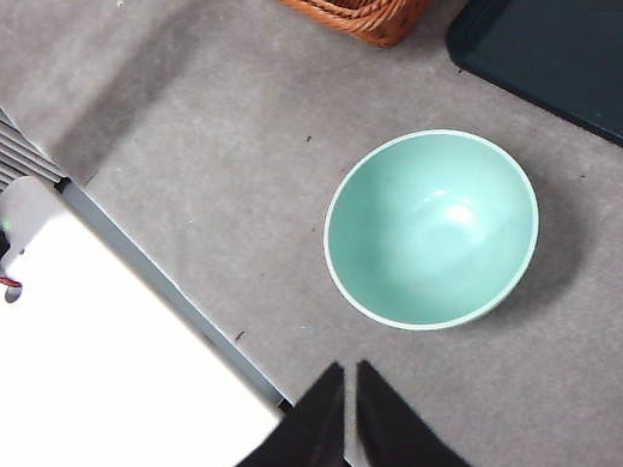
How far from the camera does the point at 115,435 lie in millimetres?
393

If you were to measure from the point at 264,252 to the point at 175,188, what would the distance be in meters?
0.11

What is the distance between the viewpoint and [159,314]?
0.42 metres

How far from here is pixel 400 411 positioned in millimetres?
94

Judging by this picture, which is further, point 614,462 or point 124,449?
point 124,449

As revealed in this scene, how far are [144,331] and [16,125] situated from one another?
29.2cm

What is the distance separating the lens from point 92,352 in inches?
16.84

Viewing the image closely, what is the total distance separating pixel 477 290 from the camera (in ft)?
1.02

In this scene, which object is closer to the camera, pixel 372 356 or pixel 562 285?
pixel 562 285

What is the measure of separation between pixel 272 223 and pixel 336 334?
0.331 ft

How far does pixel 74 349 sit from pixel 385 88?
31.4 cm

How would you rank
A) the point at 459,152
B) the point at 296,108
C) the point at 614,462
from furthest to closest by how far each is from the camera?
1. the point at 296,108
2. the point at 459,152
3. the point at 614,462

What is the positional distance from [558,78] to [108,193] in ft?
1.21

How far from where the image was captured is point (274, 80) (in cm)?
45.5

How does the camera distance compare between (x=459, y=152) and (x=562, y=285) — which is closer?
(x=562, y=285)

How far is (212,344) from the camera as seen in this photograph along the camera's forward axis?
1.284 feet

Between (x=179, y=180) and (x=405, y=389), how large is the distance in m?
0.25

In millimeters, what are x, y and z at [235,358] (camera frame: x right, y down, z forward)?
(-53, 88, 379)

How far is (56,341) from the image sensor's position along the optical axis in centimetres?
44.5

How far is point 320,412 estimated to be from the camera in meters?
0.10

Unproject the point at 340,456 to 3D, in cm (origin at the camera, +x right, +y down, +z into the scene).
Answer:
(0.6, 4.5, 10.7)

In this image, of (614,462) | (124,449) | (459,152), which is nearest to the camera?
(614,462)

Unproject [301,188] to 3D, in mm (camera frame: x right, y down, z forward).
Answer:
(-7, -34, 406)
